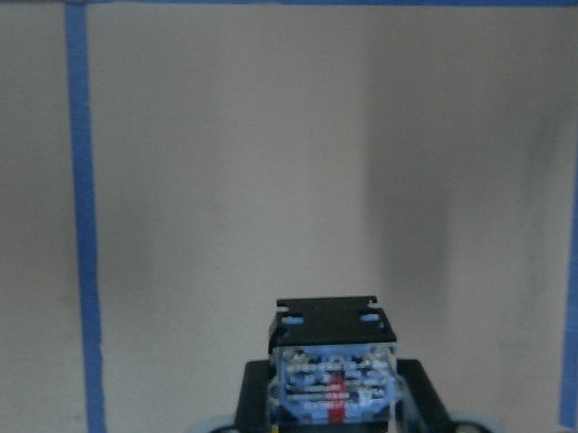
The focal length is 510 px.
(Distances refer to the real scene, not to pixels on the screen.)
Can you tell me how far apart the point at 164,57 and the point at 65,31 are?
4.7 cm

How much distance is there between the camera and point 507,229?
0.248 meters

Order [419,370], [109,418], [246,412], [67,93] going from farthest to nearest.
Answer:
[109,418] > [67,93] > [419,370] > [246,412]

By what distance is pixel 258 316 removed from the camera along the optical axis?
10.06 inches

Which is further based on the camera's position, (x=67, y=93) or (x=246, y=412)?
(x=67, y=93)

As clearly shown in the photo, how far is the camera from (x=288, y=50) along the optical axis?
0.235 metres

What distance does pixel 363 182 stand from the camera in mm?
245

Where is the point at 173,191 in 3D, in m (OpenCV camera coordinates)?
(-0.055, -0.012, 0.246)

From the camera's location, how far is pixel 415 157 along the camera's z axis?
0.243 meters

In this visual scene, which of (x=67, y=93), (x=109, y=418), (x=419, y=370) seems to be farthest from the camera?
(x=109, y=418)

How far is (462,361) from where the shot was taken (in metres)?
0.258

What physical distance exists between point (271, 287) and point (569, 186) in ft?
0.498

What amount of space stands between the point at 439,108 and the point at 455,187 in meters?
0.039

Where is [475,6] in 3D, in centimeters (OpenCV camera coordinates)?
(8.6, -9.6, 23.2)

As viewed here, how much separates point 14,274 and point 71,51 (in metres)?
0.112

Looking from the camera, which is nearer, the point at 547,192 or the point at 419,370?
the point at 419,370

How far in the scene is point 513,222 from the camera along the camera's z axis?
0.812 ft

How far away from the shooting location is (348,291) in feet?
0.830

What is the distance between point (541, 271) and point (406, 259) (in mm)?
67

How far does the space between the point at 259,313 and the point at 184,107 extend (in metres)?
0.106

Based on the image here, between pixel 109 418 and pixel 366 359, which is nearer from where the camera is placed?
pixel 366 359

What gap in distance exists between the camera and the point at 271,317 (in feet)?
0.838

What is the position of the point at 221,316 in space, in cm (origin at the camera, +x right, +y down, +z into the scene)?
(-3.4, 5.0, 25.5)
